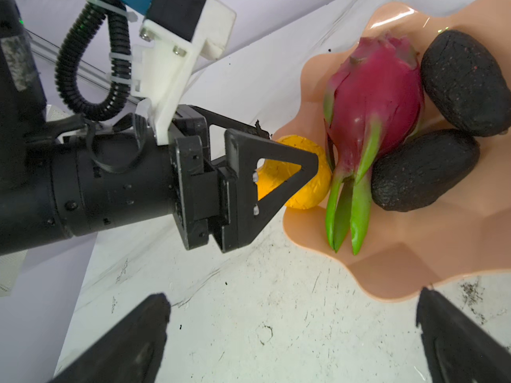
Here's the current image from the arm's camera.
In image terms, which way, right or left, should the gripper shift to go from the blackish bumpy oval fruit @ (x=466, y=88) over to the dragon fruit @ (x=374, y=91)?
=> Left
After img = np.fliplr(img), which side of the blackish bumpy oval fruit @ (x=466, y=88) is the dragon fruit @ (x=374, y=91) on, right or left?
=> Right
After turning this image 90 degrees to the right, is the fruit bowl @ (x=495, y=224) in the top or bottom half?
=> Bottom
